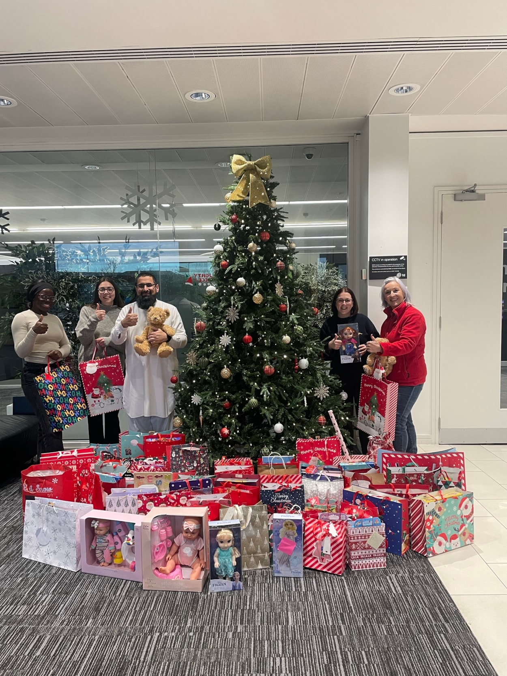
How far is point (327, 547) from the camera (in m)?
2.449
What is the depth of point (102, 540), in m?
2.445
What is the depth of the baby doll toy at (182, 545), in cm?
235.0
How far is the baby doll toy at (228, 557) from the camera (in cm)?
228.7
